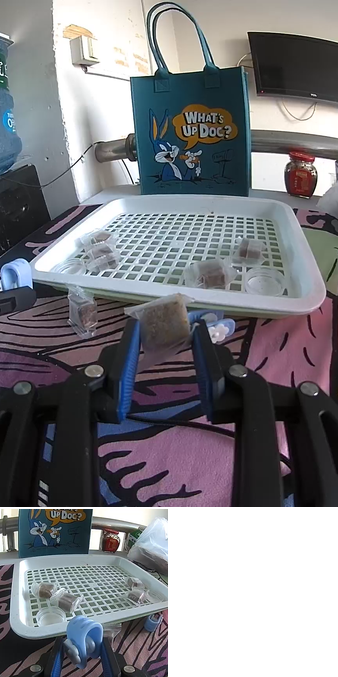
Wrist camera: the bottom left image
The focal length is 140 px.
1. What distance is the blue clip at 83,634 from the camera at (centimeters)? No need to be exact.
Roughly 10 cm.
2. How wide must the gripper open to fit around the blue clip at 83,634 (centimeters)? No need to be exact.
Roughly 3 cm.
